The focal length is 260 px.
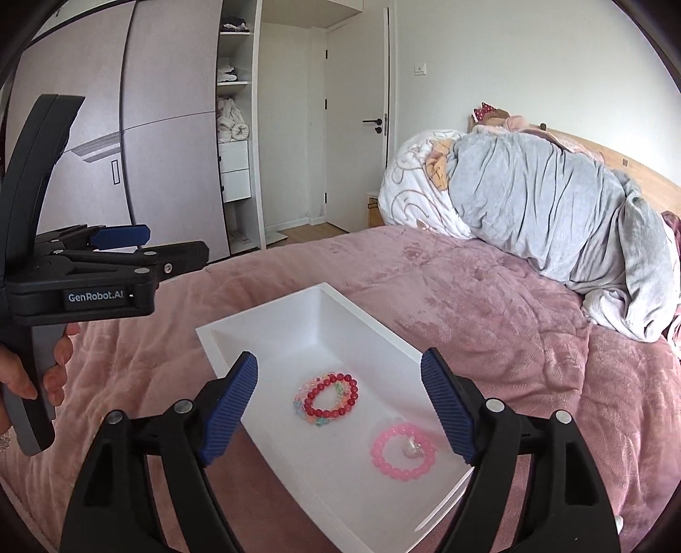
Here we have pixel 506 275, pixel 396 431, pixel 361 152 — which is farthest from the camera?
pixel 361 152

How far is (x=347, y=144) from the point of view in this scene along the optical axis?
198.2cm

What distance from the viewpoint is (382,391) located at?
0.302 meters

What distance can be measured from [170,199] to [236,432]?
4.886ft

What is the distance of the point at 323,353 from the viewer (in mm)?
378

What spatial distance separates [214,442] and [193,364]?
0.320 meters

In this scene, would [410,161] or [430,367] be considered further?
[410,161]

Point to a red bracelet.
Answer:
(331, 395)

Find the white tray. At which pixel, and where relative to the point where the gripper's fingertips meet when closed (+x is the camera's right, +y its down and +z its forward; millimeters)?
(324, 307), offset (-23, -3, 225)

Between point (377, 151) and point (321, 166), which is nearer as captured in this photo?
point (377, 151)

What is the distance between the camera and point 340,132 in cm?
200.8

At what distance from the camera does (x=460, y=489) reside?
0.634ft

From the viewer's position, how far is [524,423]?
6.3 cm

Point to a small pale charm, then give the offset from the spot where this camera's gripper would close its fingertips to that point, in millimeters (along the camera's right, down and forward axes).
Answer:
[412, 448], offset (81, 153, 118)

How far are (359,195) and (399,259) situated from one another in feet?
5.268

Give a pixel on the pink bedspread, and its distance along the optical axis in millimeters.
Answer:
[488, 297], 520 millimeters

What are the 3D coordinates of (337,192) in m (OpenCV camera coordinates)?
(-0.026, -0.831, 2.323)

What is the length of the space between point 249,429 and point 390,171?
0.886 m

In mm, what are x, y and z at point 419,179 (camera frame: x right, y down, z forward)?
(250, -330, 763)

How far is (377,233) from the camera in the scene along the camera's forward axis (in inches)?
29.38

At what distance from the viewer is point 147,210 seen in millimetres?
1177

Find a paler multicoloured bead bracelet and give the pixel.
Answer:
(303,408)
